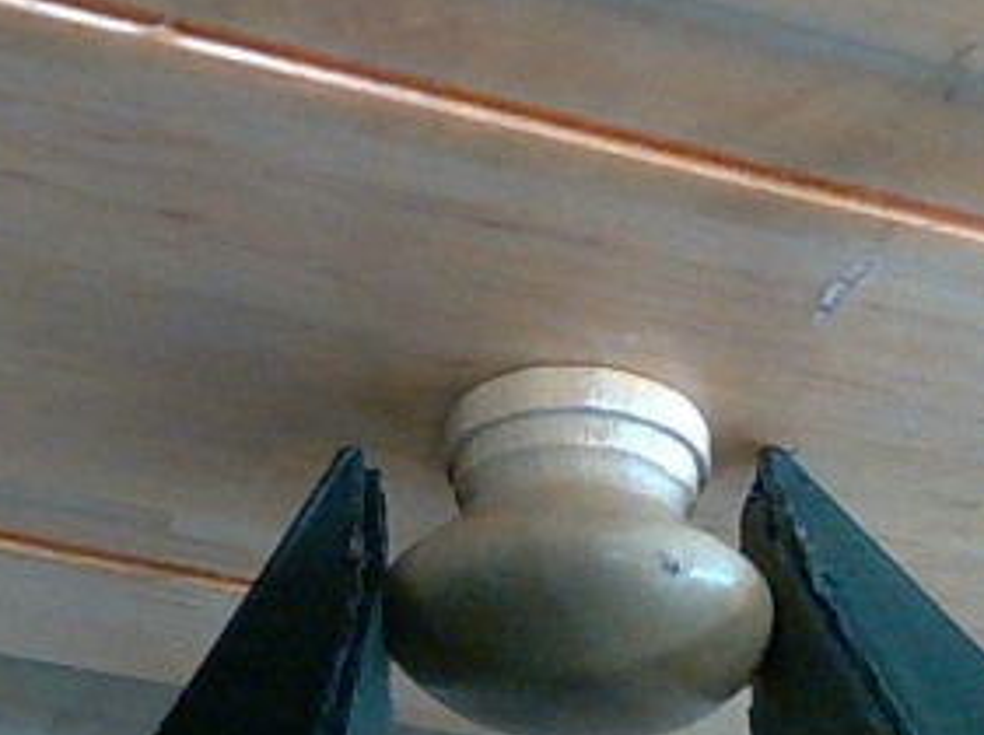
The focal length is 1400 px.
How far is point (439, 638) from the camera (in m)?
0.085
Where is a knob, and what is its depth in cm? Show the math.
Location: (569, 610)
Endpoints: (404, 554), (737, 554)
Size in pixels = 737 − 404 = 333 px
True size ≈ 2.0 cm
Depth = focal length × true size ÷ size in pixels = 1400 × 2.0 ÷ 333 = 8.4 cm
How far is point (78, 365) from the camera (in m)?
0.096
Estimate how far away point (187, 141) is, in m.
0.076
